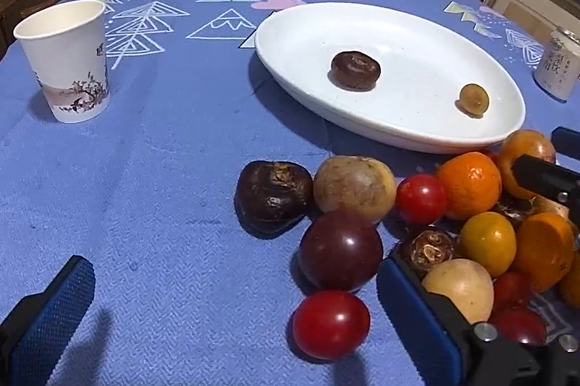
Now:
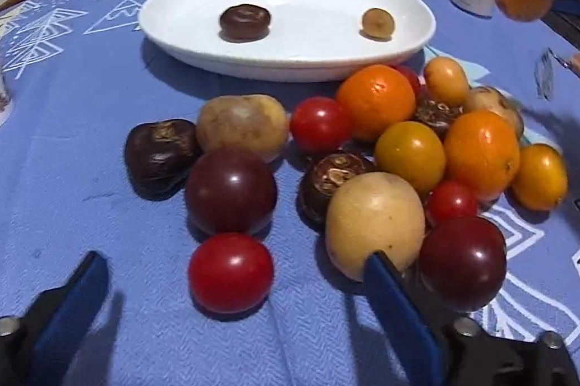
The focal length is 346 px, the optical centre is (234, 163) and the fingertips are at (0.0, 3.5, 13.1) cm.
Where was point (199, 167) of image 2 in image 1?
[319, 224]
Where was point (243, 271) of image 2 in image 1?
[346, 328]
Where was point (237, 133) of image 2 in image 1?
[357, 198]
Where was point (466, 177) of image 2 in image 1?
[529, 271]
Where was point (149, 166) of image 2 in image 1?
[266, 208]
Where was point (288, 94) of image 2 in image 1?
[392, 158]
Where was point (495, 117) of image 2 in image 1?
[561, 221]
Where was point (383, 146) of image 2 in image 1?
[471, 231]
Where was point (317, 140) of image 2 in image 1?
[417, 213]
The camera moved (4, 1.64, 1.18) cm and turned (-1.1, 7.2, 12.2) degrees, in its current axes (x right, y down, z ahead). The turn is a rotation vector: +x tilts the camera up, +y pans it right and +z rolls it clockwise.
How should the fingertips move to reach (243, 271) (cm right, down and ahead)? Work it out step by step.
Same point in image 1: (346, 328)
Lens distortion: too large to triangulate
Estimated depth ≈ 11.8 cm
Right of the camera = (x − centre x) × depth ÷ focal length = (243 − 234) × 11.8 ÷ 346 = 0.3 cm
Down from the camera = (y − centre y) × depth ÷ focal length = (271 − 163) × 11.8 ÷ 346 = 3.7 cm
Offset = (right, down, depth) − fingertips = (0.3, 3.7, 11.8) − (0.0, 3.5, 13.1) = (0.3, 0.2, -1.3) cm
Would closing now pinch that exact spot? yes
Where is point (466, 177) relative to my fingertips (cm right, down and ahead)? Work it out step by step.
Same point in image 1: (529, 271)
Lens distortion: too large to triangulate
Estimated depth ≈ 14.0 cm
Right of the camera ≈ 11.3 cm
Down from the camera ≈ 0.7 cm
Offset = (right, down, depth) − fingertips = (11.3, 0.7, 14.0) − (0.0, 3.5, 13.1) = (11.3, -2.8, 0.9) cm
Would closing now pinch that exact spot? no
